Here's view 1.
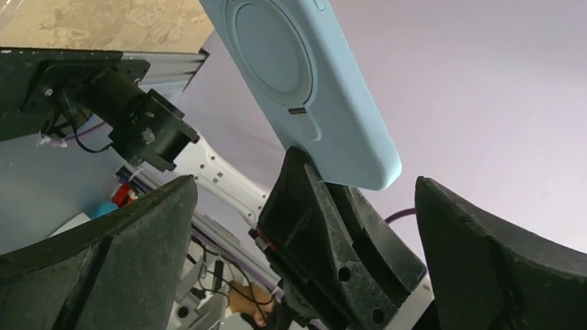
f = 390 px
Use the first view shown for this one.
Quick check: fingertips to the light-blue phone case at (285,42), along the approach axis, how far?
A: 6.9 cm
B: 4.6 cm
B
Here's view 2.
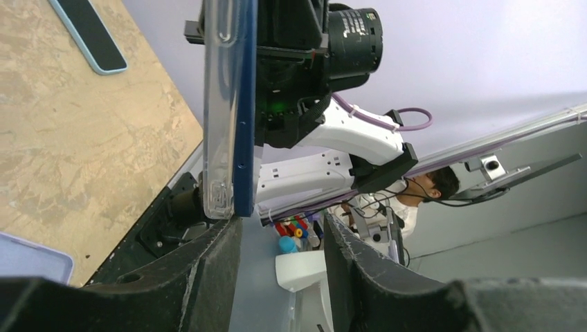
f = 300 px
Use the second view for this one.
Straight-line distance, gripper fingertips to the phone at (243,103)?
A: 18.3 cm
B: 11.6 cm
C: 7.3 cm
C
